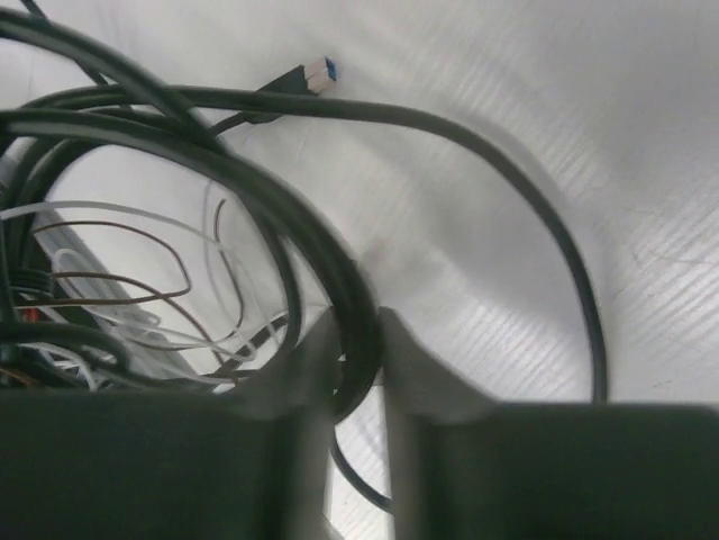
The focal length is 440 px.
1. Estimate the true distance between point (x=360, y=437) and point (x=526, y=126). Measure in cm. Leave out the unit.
17.7
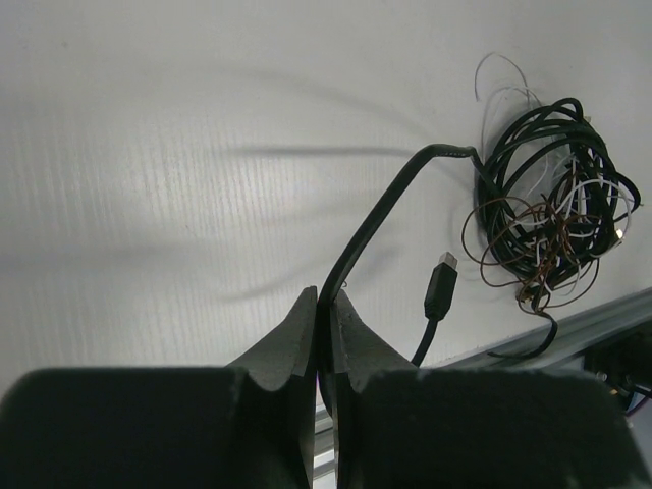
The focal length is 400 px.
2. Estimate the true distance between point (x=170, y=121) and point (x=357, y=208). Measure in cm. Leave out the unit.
13.2
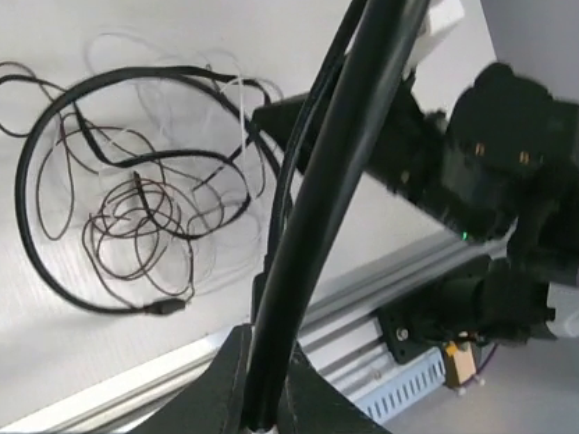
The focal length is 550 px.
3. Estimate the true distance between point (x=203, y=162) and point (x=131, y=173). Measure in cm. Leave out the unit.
7.0
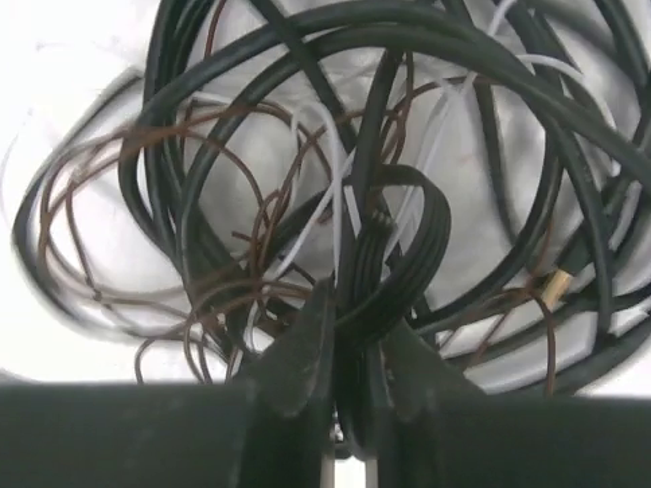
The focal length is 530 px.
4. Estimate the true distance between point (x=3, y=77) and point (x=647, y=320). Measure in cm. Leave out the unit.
24.3
